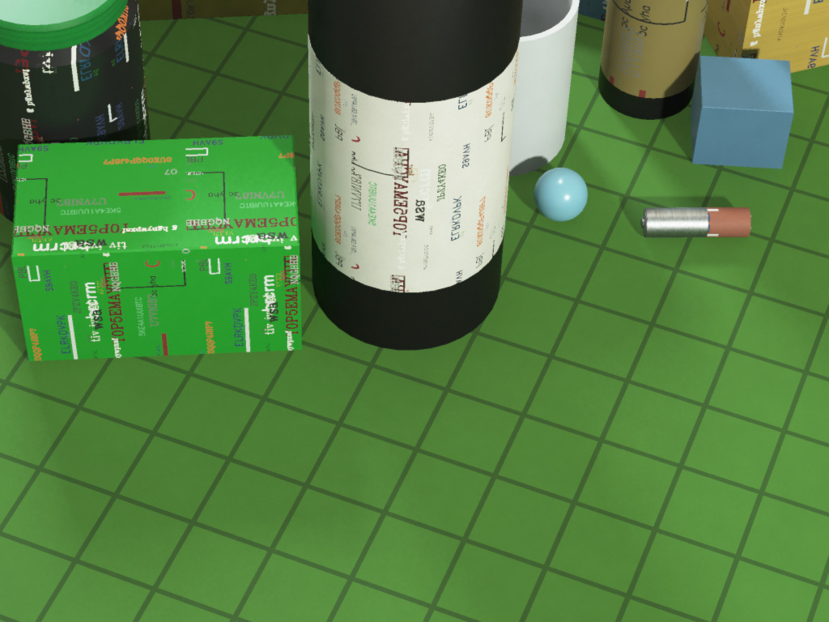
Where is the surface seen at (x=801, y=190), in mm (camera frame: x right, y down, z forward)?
(189, -59, 1071)

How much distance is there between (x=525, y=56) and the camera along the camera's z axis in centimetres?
101.4

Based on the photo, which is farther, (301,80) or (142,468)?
(301,80)

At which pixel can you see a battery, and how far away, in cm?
(696, 222), 103.8 cm

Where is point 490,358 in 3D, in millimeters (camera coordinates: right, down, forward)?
(34, 22, 997)

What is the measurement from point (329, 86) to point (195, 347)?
0.15m

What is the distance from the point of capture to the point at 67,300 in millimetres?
959

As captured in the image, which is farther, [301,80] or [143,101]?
[301,80]

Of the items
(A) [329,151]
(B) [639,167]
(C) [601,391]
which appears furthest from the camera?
(B) [639,167]

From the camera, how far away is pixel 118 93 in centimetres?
98.4

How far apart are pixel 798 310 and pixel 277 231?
25.1 cm

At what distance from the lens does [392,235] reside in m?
0.94

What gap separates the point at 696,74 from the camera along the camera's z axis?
108.5 centimetres

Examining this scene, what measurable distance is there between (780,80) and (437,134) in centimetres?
24.2

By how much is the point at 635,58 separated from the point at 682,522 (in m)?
0.25

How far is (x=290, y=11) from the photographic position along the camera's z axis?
3.754 feet

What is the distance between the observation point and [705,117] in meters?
1.06

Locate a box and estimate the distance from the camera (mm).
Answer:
(157, 247), 939 mm

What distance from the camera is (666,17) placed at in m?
1.05
